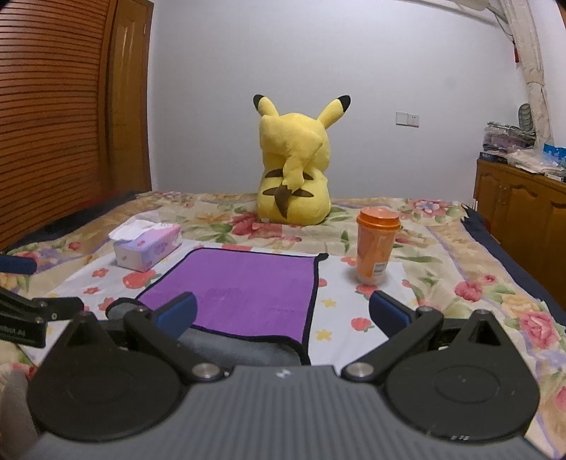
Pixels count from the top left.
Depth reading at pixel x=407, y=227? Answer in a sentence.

Its depth is about 81.6 centimetres.

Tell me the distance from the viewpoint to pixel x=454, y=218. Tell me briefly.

Maybe 85.7 centimetres.

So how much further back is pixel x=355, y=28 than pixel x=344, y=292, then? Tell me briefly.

About 89.5 centimetres.

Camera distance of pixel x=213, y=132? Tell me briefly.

Somewhere near 179.0 centimetres.

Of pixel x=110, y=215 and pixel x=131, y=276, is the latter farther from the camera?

No.

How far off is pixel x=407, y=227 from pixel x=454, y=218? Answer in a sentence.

It's about 24.8 centimetres.

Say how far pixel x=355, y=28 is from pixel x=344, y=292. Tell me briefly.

Roughly 180.5 centimetres in a straight line.

